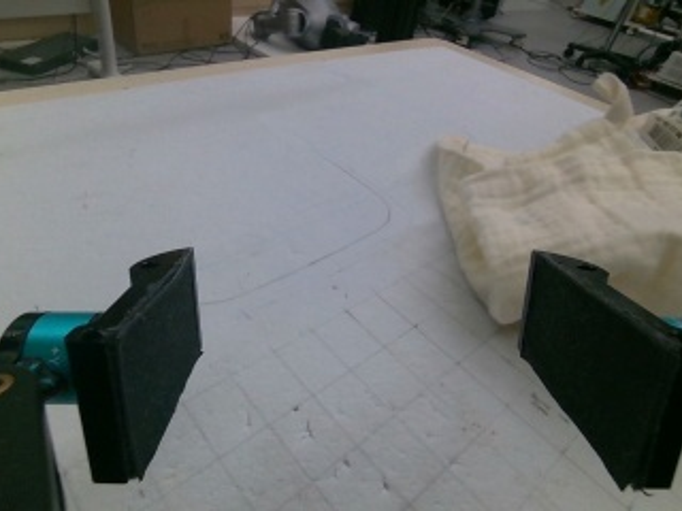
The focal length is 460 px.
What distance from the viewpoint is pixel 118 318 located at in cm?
6.9

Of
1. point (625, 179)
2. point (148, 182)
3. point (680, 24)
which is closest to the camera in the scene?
point (625, 179)

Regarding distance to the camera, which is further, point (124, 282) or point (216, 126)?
point (216, 126)

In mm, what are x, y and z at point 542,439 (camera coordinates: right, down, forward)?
(74, 68, 175)

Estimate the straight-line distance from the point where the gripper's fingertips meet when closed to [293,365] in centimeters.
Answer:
7.8

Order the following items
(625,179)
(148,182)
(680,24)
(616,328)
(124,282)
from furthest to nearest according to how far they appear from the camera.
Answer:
(680,24)
(148,182)
(625,179)
(124,282)
(616,328)

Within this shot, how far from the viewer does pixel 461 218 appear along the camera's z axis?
0.256 meters

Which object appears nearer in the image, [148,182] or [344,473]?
[344,473]

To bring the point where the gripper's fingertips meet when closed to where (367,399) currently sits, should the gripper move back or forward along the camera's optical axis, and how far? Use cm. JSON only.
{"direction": "forward", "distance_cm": 6.1}

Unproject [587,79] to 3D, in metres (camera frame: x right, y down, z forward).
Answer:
(1.503, -1.079, 2.905)

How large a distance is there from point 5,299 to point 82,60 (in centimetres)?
211.8

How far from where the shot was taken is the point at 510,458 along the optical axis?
0.166 metres

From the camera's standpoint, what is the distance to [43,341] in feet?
0.237

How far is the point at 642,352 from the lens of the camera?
0.227 ft

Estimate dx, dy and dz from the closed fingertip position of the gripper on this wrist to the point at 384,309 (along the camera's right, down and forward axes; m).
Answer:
(0.016, 0.017, 0.098)

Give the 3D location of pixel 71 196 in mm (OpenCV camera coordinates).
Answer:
(-142, -31, 235)

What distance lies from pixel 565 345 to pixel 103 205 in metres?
0.225

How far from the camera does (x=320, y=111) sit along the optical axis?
1.201ft

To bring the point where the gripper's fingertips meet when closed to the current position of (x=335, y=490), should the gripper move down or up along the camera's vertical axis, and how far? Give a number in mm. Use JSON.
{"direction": "down", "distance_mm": 67}

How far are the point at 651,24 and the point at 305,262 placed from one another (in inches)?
175.80

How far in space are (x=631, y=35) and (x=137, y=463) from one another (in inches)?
178.74

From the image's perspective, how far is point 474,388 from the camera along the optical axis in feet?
0.612

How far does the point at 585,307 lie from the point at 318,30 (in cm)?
249.7

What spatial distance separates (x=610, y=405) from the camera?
0.076 metres

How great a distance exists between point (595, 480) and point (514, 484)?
3.1 centimetres

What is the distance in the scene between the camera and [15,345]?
0.072 meters

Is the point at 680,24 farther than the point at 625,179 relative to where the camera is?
Yes
